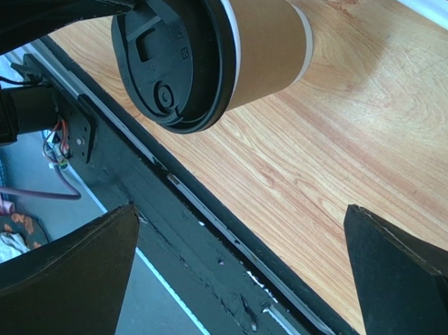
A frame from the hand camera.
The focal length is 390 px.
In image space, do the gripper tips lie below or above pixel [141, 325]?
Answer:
above
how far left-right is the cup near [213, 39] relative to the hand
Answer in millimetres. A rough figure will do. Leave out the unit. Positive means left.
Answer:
14
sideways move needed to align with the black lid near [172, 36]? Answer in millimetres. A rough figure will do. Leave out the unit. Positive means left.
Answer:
35
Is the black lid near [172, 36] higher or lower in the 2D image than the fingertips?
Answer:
higher
